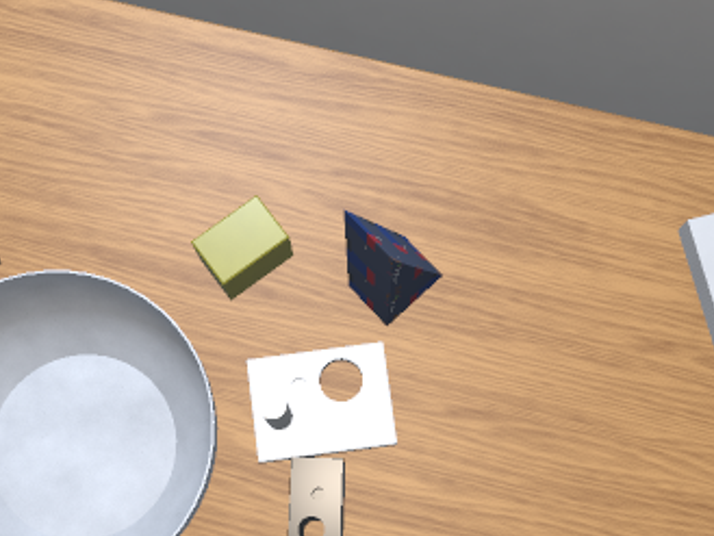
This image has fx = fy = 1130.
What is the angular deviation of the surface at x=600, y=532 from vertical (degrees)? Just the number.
90
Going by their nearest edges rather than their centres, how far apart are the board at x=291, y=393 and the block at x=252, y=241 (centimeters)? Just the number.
4.6
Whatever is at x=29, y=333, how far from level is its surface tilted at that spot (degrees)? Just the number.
56
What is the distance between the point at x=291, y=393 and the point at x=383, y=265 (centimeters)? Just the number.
16.2
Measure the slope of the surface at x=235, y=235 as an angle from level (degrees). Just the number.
0
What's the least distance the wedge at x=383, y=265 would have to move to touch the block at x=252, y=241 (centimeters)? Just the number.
4.6
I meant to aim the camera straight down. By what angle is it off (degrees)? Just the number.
15
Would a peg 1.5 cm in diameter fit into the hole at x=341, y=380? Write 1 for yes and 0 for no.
1
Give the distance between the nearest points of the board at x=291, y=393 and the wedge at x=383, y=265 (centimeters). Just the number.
1.3
